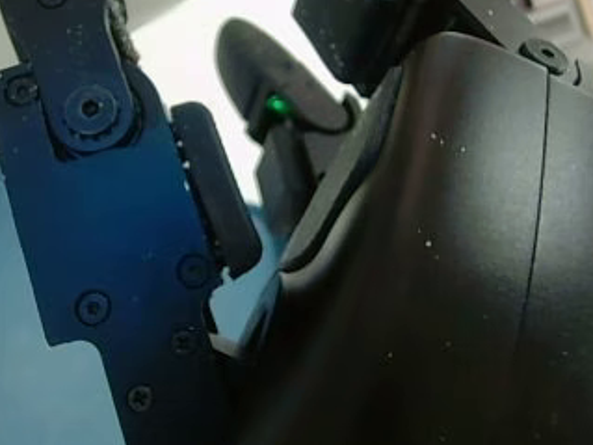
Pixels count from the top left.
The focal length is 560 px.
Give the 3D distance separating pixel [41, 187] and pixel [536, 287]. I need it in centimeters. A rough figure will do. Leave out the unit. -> 6
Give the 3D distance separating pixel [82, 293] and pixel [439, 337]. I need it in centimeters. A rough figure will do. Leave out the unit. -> 4
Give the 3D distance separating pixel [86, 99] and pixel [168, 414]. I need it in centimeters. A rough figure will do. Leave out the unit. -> 4
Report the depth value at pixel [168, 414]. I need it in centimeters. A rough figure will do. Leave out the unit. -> 7
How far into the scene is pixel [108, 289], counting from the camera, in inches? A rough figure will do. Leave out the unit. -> 3
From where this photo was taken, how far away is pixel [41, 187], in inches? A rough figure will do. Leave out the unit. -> 3
